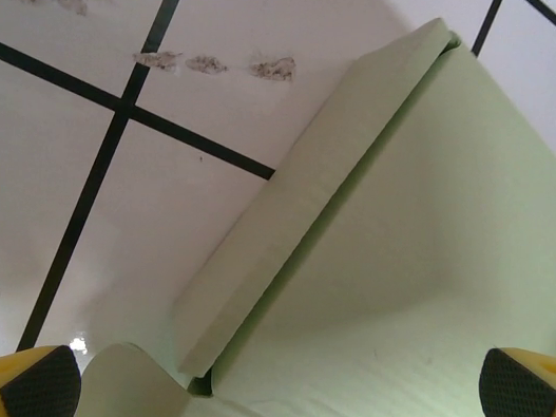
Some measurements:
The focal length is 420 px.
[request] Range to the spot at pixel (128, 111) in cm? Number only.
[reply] 11.5
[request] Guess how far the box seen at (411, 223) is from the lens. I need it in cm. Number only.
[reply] 10.4
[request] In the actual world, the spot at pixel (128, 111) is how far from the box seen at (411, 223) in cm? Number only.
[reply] 8.2
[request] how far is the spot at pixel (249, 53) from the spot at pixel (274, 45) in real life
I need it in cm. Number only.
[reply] 0.8
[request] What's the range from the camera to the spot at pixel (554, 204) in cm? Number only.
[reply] 12.1
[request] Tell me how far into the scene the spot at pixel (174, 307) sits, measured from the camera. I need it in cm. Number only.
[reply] 12.7
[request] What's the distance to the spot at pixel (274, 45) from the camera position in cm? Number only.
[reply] 12.6
